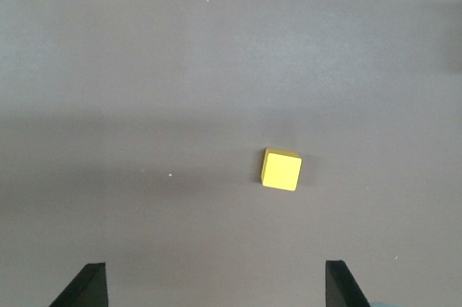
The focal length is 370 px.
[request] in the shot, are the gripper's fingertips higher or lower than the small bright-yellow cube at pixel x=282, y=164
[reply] lower
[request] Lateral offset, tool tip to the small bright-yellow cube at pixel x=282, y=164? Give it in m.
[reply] 0.07 m to the right
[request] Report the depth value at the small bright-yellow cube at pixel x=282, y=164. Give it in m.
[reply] 0.54 m
